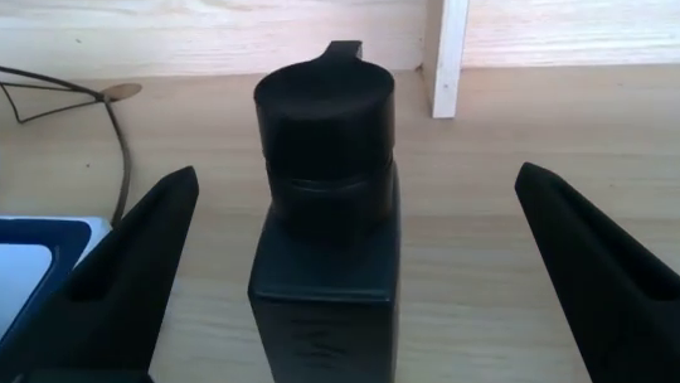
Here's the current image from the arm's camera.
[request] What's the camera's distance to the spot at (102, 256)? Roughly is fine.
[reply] Around 79mm
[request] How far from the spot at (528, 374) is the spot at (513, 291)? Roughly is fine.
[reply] Around 40mm
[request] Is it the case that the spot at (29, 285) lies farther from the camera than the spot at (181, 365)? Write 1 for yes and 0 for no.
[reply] 0
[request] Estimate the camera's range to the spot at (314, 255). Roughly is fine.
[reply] Around 92mm
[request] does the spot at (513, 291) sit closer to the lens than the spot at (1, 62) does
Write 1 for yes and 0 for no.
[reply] 1
